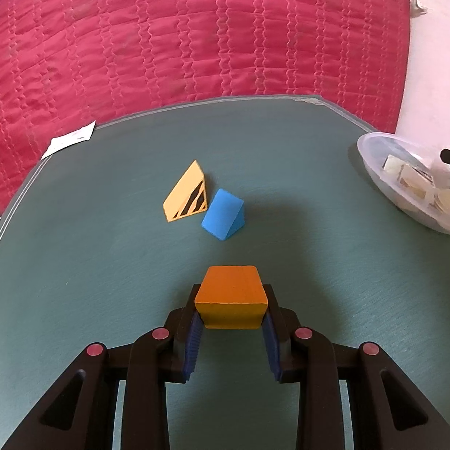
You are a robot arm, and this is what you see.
Suppose both were swapped for identical balls at the same spots. Which ball would appear larger, the orange wooden block near column 230, row 291 or the paper slip?
the orange wooden block
If I want to set a napkin beside the paper slip on the side facing the orange wooden block near column 230, row 291, which side of the paper slip is that in the image, left or right?
right
Suppose you stand behind the camera facing the same way. Which shoulder, left or right, is the paper slip farther from?
right
Assuming the paper slip and the blue wedge were identical in real size, which would cover fewer pixels, the blue wedge or the paper slip?
the paper slip
By the rule that equal-sized things look smaller with distance, which of two equal-sized objects at these positions would seem smallest, the blue wedge or the orange wooden block near column 230, row 291?
the blue wedge
